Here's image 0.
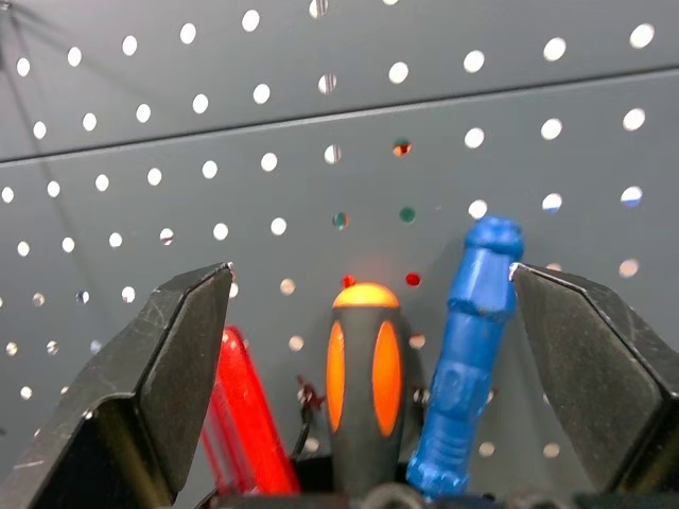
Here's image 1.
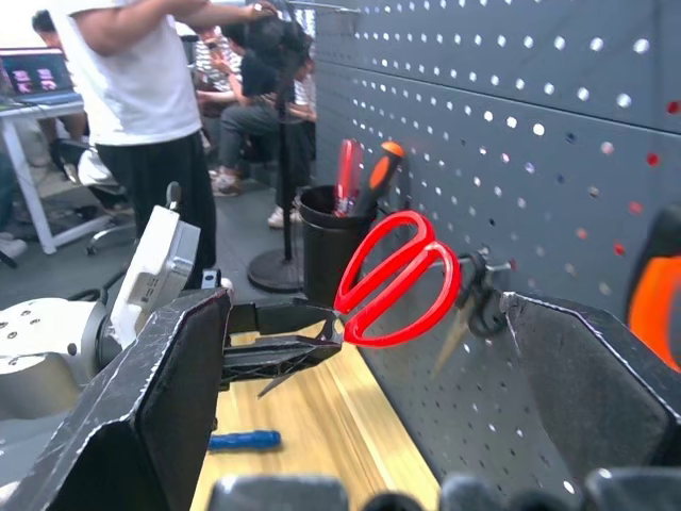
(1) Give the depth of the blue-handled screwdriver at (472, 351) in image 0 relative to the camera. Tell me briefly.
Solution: 141 millimetres, roughly.
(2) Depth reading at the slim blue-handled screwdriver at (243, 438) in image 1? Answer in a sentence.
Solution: It's roughly 461 millimetres from the lens.
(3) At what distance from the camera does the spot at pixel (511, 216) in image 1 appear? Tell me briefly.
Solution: About 289 millimetres.
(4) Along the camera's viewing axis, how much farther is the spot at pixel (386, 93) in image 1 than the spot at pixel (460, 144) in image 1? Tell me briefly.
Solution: 104 millimetres, approximately.
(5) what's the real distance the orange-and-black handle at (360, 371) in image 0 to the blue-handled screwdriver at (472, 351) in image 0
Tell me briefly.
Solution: Around 41 millimetres, point to point.
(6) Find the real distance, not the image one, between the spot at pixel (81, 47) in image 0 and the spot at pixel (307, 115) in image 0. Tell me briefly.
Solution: Just about 104 millimetres.
